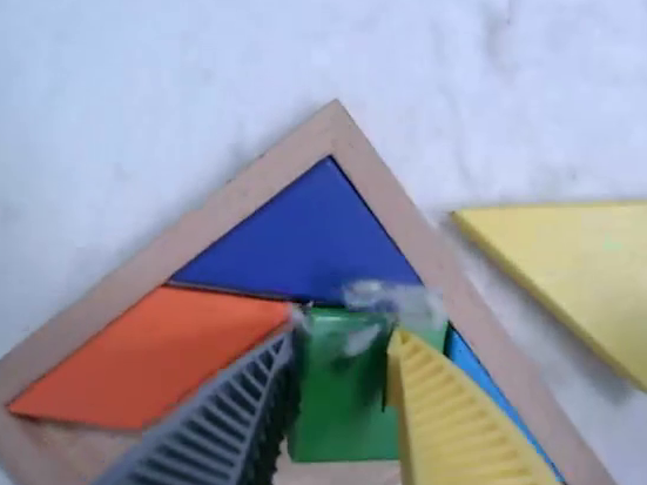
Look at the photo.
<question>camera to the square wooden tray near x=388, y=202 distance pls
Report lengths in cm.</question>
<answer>Approx. 12.5cm</answer>
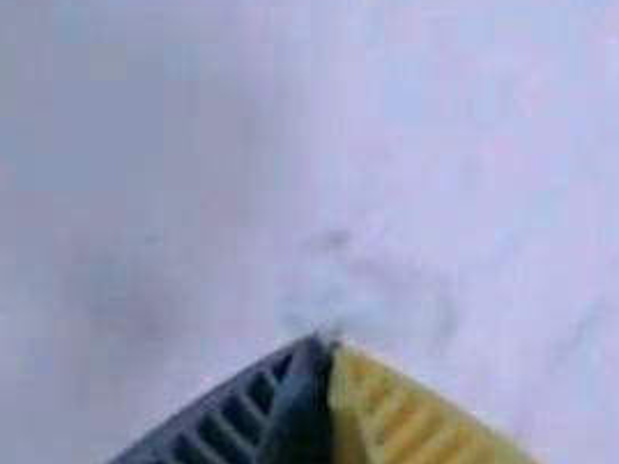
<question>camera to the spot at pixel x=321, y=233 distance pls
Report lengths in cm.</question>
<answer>Approx. 15.2cm</answer>
